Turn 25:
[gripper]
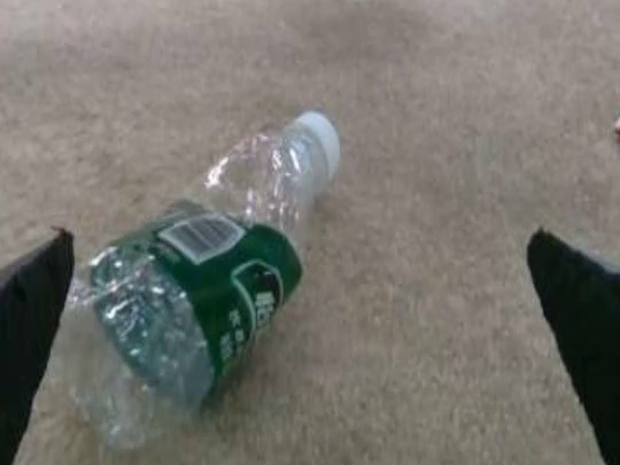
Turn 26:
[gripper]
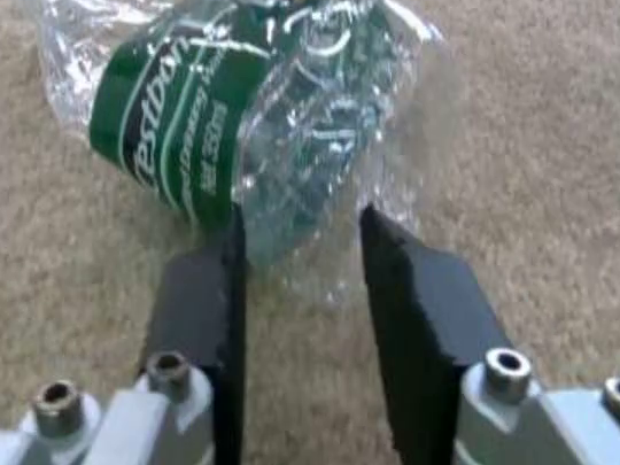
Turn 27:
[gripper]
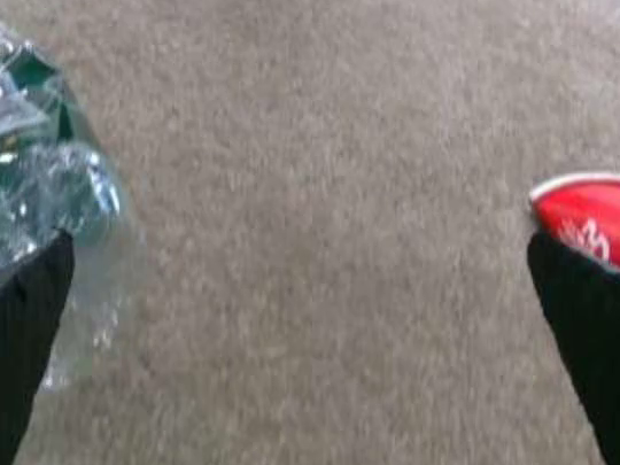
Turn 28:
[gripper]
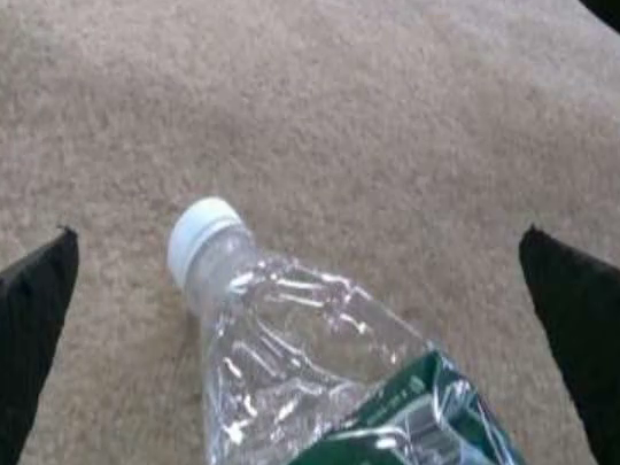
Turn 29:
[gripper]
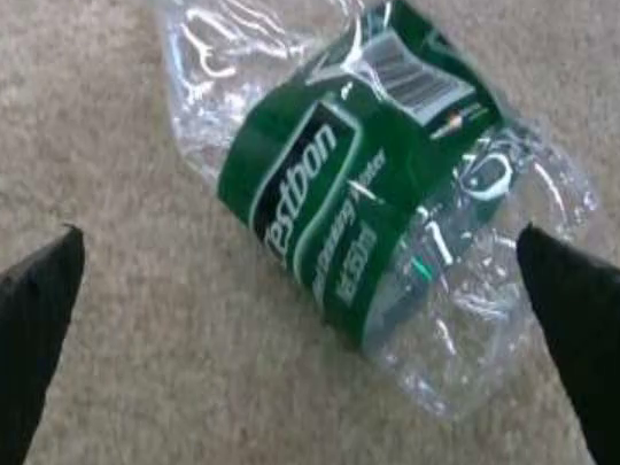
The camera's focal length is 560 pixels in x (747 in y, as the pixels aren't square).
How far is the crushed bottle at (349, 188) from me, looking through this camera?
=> 14.5 centimetres
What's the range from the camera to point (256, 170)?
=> 15.8 centimetres
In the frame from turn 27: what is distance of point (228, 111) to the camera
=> 29.1 centimetres
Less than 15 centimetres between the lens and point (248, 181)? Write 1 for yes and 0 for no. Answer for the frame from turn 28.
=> 0
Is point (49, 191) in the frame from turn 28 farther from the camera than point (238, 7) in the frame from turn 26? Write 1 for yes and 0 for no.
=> 1
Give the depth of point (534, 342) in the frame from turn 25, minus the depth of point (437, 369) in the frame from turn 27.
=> 3.8 centimetres
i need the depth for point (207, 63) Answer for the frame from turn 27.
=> 30.8 centimetres
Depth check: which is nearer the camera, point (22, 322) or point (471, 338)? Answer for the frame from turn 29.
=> point (22, 322)
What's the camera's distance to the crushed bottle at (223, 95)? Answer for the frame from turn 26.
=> 13.3 centimetres
